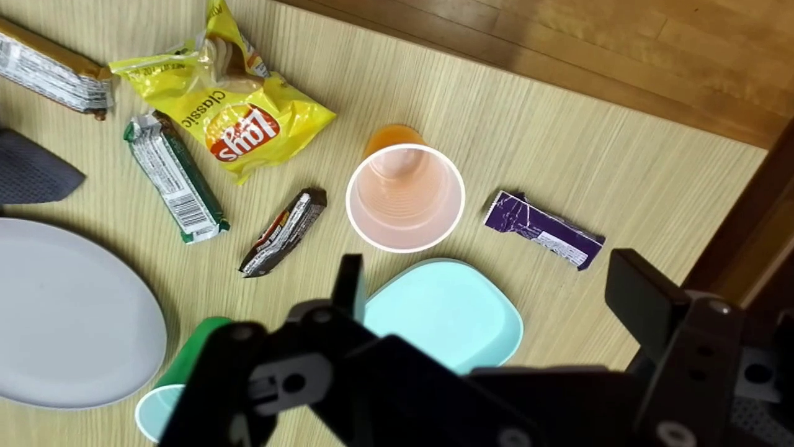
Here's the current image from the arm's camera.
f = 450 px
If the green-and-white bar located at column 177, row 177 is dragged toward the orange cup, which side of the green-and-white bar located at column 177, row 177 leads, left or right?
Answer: Right.
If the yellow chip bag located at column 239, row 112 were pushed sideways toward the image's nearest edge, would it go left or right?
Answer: Left.
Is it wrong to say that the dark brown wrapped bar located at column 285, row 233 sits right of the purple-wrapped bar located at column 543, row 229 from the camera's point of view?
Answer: Yes.
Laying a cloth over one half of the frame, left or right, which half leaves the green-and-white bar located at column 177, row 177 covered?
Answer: Left.
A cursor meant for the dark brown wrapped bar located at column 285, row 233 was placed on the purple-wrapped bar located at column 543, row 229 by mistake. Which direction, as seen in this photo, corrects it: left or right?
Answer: Left.
